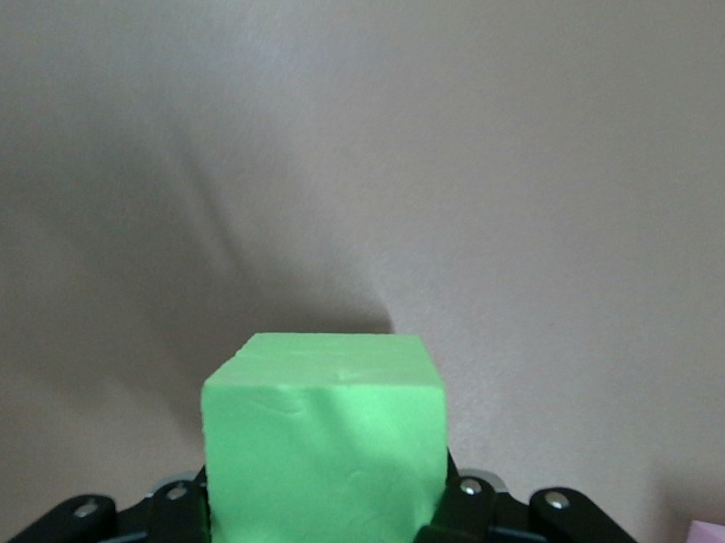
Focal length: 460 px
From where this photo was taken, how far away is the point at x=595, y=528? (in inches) around 3.7 inches
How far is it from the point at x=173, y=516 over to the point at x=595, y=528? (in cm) around 9.0 centimeters
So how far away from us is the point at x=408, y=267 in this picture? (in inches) around 7.3 inches
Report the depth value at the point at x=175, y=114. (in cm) around 17.0 centimeters
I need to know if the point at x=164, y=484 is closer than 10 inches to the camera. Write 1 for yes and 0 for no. 1
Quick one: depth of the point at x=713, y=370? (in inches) around 8.4 inches
